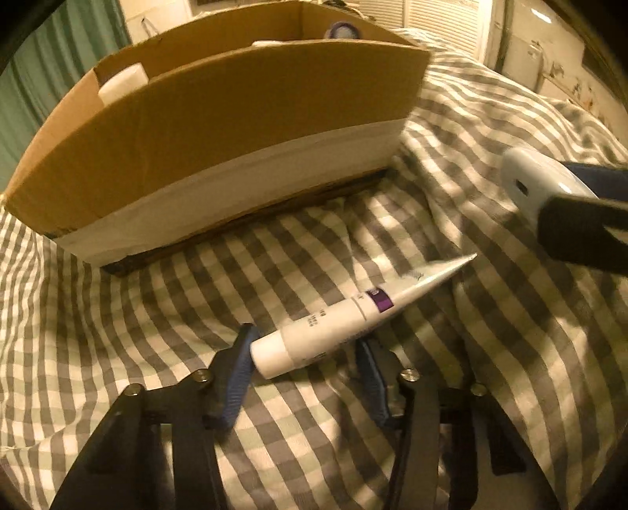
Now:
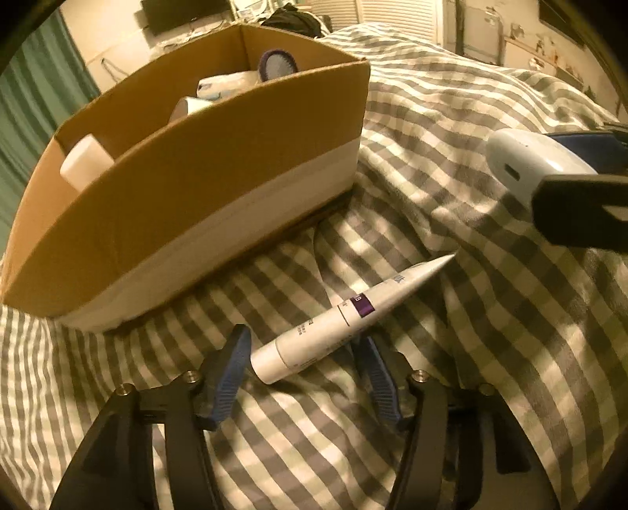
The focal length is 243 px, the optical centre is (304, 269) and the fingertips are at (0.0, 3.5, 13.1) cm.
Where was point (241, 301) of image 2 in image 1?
[260, 255]
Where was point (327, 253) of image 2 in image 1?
[354, 223]
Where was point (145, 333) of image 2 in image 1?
[147, 275]
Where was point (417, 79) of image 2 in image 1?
[461, 86]
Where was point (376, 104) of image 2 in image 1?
[419, 100]
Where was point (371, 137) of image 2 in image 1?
[410, 126]
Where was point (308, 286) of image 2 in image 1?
[334, 250]
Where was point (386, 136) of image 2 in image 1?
[426, 128]
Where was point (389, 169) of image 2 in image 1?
[425, 156]
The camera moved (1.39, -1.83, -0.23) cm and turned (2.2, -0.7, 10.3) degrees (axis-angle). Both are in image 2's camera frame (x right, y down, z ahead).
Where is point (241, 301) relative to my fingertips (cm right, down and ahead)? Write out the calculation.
Match in image 1: (260, 255)
Lens distortion: small
With the camera's turn undone = (260, 255) rotated by (-2.2, 0.7, -10.3) degrees = (262, 272)
Disparity in y = 272 − 301 = -29 px
Pixels from centre = 272 − 269 = 3 px
Depth = (focal length × move down − pixels from centre × move ahead) ÷ disparity = (243 × (-1.83) − 3 × (-0.23)) ÷ (-29) = (-444.69 − (-0.69)) ÷ (-29) = -444 ÷ (-29) = 15.3 cm
Right of the camera ≈ -4.1 cm
Down from the camera ≈ 2.1 cm
Offset = (right, down, depth) − fingertips = (-4.1, 2.1, 15.3) − (0.0, 3.5, 13.1) = (-4.1, -1.4, 2.2) cm
Between the fingers? no
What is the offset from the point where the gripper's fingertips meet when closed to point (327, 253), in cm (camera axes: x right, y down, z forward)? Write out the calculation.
Match in image 1: (354, 223)
Lens distortion: small
With the camera's turn undone = (354, 223) rotated by (-2.2, 0.7, -10.3) degrees = (349, 224)
Disparity in y = 224 − 253 = -29 px
Pixels from centre = 224 − 269 = -45 px
Depth = (focal length × move down − pixels from centre × move ahead) ÷ disparity = (243 × (-1.83) − (-45) × (-0.23)) ÷ (-29) = (-444.69 − 10.35) ÷ (-29) = -455.04 ÷ (-29) = 15.7 cm
Right of the camera = (x − centre x) × depth ÷ focal length = (327 − 304) × 15.7 ÷ 243 = 1.5 cm
Down from the camera = (y − centre y) × depth ÷ focal length = (253 − 269) × 15.7 ÷ 243 = -1.0 cm
Offset = (right, down, depth) − fingertips = (1.5, -1.0, 15.7) − (0.0, 3.5, 13.1) = (1.5, -4.5, 2.6) cm
Between the fingers? no
